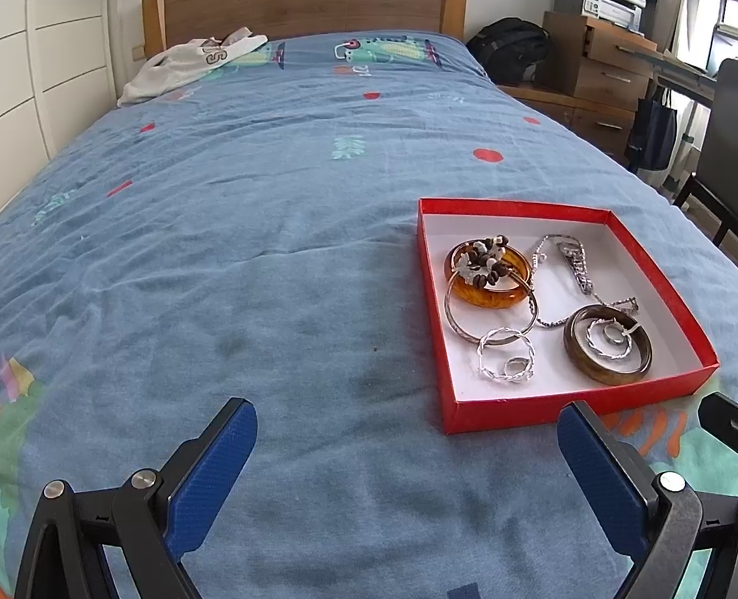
From where this photo was taken, how far away is the spot at [716, 255] (mm)?
318

If you stretched a string from the spot at [716, 255] straight to the spot at [571, 429], how long would it be (mm)?
467

Quick one: depth of the spot at [673, 220] (mm)?
373

How far away from the viewer does the spot at [229, 319] sit (mm)?
259

Can you tell how far the spot at [323, 529] is from the camera (mm)?
160

From where the camera stands, is the spot at [571, 429] or the spot at [464, 71] closer?
spot at [571, 429]

